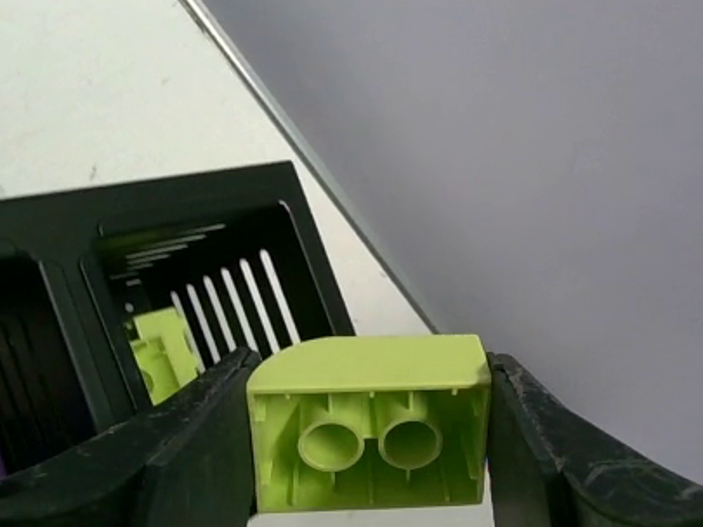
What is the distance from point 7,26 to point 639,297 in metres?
0.413

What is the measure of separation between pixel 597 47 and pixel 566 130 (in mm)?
55

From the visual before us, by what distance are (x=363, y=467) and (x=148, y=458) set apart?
6.4 centimetres

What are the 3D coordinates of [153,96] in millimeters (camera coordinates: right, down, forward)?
(-108, -92, 385)

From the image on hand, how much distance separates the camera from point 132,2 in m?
0.393

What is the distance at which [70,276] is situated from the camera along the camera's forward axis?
185mm

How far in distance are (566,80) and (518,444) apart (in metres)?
0.357

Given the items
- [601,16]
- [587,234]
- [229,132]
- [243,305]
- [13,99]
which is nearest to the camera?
[243,305]

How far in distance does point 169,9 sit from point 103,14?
4.6cm

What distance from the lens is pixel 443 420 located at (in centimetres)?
13.7

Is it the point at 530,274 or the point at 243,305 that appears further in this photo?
the point at 530,274

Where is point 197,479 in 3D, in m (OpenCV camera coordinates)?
(-0.018, 0.025, 0.079)

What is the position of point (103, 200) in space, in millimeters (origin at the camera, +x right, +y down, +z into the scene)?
(-70, -18, 198)

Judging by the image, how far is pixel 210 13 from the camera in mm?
460

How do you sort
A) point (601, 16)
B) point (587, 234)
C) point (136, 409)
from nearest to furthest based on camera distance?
point (136, 409), point (601, 16), point (587, 234)

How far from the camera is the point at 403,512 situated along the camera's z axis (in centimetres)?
42.3

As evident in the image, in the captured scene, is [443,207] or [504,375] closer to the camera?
[504,375]

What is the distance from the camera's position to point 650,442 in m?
0.542

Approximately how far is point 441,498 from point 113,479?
81mm

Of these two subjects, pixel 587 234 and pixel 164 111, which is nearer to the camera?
pixel 164 111

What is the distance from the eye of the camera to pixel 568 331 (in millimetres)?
511

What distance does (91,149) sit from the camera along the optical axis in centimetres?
34.9

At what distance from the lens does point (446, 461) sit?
0.455 ft
